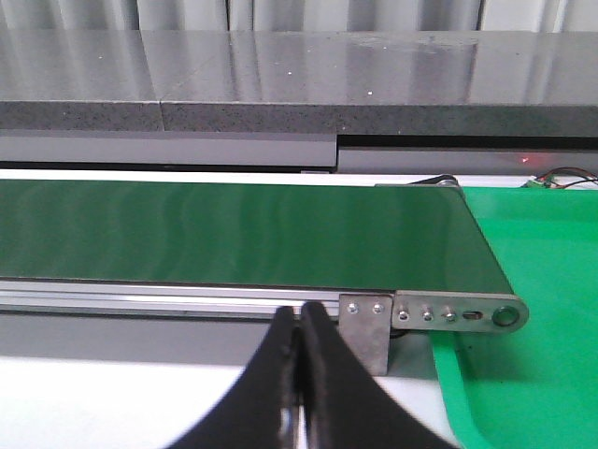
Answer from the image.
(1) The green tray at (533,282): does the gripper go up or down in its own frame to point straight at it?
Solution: It's down.
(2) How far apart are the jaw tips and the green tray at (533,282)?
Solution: 14.1 inches away.
